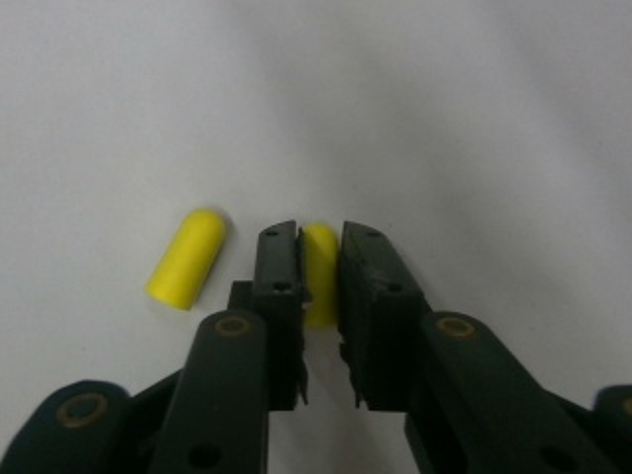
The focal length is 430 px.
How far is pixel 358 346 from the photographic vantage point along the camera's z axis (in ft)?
0.263

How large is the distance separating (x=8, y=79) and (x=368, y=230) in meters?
0.103

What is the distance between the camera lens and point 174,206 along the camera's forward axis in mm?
109

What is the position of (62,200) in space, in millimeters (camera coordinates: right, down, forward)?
(-67, -10, 107)

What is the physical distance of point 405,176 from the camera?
0.116m

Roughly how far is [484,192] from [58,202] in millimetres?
113

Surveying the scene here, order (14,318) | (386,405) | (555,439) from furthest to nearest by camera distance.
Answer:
(14,318) > (386,405) > (555,439)

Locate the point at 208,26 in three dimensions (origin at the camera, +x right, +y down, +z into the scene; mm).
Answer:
(-29, -57, 114)

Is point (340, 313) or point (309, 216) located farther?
point (309, 216)

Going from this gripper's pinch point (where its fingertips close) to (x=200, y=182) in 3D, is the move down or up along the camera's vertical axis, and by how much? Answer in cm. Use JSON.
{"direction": "up", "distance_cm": 2.1}

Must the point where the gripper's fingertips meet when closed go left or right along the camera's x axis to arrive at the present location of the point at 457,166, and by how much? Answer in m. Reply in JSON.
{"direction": "right", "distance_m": 0.039}

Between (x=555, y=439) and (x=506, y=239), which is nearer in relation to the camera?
(x=555, y=439)

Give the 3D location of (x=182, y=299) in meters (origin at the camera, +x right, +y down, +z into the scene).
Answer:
(-0.032, 0.015, 0.099)

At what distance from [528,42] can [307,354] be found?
0.338ft

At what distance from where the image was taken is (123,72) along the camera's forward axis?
0.111m

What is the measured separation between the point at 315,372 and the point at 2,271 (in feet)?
0.278

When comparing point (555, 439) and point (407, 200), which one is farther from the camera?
point (407, 200)

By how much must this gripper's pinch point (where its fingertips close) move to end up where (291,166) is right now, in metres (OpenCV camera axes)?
(-0.005, -0.025, 0.001)

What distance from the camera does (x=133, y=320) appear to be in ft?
0.348

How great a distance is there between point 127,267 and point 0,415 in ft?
0.161

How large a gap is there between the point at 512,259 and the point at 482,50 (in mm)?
57

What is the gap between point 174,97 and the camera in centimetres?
11.2

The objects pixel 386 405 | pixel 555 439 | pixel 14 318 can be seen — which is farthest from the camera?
pixel 14 318

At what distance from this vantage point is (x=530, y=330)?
0.117 m

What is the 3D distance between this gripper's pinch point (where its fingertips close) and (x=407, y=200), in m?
0.030

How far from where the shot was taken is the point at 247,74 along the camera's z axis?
11.4 cm

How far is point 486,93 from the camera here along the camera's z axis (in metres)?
0.120
